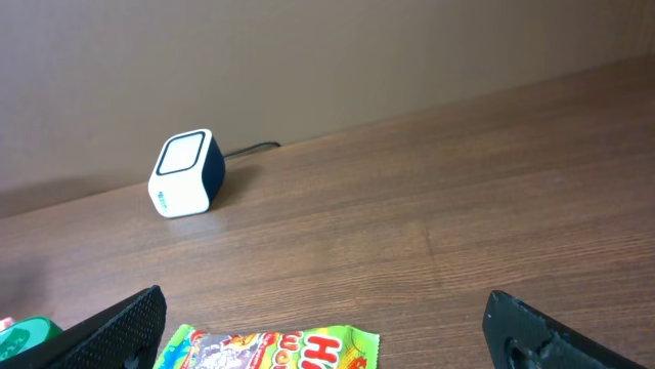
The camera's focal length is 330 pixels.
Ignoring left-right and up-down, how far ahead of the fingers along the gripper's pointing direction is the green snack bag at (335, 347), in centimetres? ~9.4 centimetres
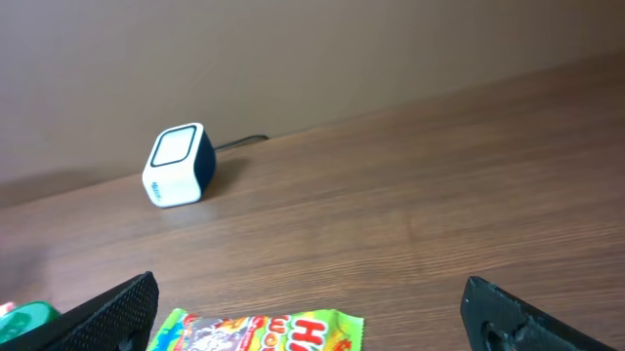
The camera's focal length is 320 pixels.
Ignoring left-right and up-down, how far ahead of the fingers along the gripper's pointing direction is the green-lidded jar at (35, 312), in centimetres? ~10.3 centimetres
